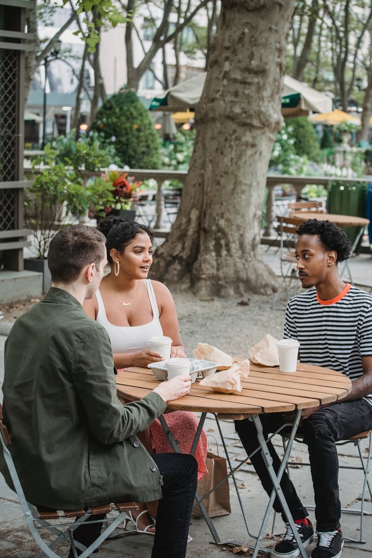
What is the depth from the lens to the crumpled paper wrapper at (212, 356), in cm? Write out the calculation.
Edges: (197, 345), (232, 365)
Physical span parallel to the image plane: about 19.1 cm
Apparent span = sqrt((232 - 197)^2 + (365 - 345)^2) = 40 px
Focal length: about 740 px
Distance from the camera = focal length * physical span / apparent span = 740 * 19.1 / 40 = 353.4 cm
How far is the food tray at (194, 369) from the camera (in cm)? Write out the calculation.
Edges: (148, 367), (217, 367)
Physical span parallel to the image plane: about 30.4 cm
Apparent span = 217 - 148 = 69 px
Distance from the camera = focal length * physical span / apparent span = 740 * 30.4 / 69 = 326.0 cm
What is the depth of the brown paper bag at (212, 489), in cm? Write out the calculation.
Edges: (209, 452), (216, 517)
Physical span parallel to the image plane: about 32.5 cm
Apparent span = sqrt((216 - 209)^2 + (517 - 452)^2) = 65 px
Distance from the camera = focal length * physical span / apparent span = 740 * 32.5 / 65 = 370.0 cm
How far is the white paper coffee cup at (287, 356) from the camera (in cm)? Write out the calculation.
Edges: (288, 339), (288, 372)
Physical span parallel to the image plane: about 15.6 cm
Apparent span = 372 - 339 = 33 px
Distance from the camera = focal length * physical span / apparent span = 740 * 15.6 / 33 = 349.8 cm
